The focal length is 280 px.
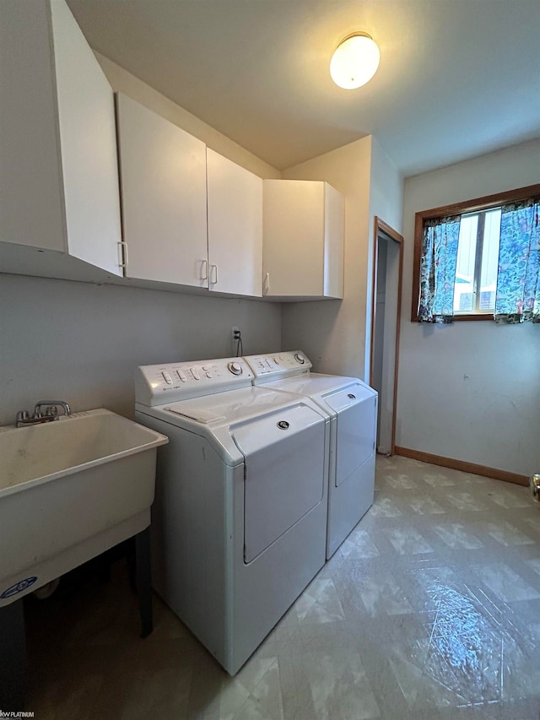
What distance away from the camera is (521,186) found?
2.18 metres

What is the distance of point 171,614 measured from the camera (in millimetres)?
1305

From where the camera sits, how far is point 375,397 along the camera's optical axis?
6.47 feet

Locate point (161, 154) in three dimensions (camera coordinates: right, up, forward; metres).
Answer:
(-0.52, 0.99, 1.36)

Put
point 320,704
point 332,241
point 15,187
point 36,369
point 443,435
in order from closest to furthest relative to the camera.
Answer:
point 15,187
point 320,704
point 36,369
point 332,241
point 443,435

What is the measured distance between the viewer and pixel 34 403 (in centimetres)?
131

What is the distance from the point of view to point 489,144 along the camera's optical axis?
2.16 metres

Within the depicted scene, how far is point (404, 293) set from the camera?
2.78 meters

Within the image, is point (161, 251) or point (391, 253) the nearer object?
point (161, 251)

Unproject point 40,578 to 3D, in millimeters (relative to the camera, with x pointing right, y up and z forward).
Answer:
(-717, -684, 882)

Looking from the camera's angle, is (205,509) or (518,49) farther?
(518,49)

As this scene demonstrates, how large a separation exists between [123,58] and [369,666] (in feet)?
9.74

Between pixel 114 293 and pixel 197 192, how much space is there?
713 mm

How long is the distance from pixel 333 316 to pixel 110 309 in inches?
63.3

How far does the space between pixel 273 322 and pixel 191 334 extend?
0.90 meters

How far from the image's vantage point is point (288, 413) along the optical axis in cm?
136

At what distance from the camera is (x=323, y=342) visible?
2.41 metres

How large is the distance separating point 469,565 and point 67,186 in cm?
256

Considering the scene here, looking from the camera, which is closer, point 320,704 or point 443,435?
point 320,704

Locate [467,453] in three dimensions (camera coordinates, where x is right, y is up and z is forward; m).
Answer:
(1.81, -0.86, 2.58)

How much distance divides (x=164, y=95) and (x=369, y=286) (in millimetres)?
1795

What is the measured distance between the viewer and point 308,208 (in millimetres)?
1985

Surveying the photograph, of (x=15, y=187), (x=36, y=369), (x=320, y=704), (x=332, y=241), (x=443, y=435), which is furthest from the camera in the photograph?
(x=443, y=435)
